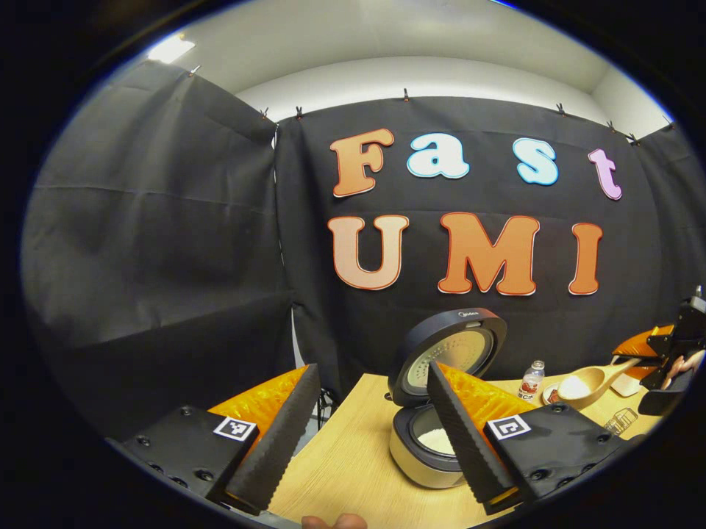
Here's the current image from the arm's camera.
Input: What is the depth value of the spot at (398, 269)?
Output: 32.3 in
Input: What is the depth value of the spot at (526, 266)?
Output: 25.2 in
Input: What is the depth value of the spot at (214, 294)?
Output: 25.4 in
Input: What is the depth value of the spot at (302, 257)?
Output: 39.3 in
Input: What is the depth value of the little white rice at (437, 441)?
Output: 13.5 in
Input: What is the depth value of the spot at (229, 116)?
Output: 26.2 in
